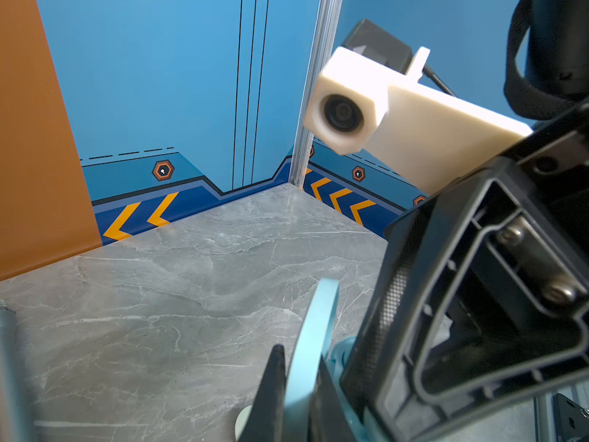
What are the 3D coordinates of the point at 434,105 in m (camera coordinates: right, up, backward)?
(0.057, 0.044, -0.099)

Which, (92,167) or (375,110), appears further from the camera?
(92,167)

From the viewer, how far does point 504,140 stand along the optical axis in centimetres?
9.7

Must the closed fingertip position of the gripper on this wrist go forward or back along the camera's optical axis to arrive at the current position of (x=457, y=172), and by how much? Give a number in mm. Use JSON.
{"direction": "forward", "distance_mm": 21}

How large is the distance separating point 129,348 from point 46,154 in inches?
12.01

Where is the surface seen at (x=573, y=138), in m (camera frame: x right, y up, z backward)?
(0.086, 0.024, -0.075)

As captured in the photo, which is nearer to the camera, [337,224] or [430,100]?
[430,100]

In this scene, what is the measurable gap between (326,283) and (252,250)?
459 mm

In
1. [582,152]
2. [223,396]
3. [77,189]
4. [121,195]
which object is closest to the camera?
[582,152]

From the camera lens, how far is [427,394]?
0.071 m

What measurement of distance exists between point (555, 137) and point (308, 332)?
10.2 cm

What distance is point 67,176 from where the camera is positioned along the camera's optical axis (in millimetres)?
413

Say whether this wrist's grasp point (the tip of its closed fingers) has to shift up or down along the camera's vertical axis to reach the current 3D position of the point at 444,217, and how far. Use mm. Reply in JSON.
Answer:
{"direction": "up", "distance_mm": 50}

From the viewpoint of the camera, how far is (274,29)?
580 millimetres

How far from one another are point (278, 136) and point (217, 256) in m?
0.407

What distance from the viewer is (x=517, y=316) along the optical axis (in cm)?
8.5

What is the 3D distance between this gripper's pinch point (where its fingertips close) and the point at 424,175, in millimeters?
103

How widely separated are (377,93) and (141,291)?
46.3 centimetres

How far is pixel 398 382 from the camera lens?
0.071 meters

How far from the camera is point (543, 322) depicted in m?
0.079

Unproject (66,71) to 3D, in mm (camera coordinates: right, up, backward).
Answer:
(-332, 204, -358)

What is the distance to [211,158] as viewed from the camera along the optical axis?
0.613 metres

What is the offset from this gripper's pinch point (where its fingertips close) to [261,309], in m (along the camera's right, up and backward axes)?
(-0.057, -0.095, -0.340)

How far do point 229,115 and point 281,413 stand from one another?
2.053 feet

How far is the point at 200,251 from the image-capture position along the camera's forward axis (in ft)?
1.702

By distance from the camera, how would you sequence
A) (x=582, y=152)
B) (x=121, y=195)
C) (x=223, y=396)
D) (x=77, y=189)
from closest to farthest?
1. (x=582, y=152)
2. (x=223, y=396)
3. (x=77, y=189)
4. (x=121, y=195)
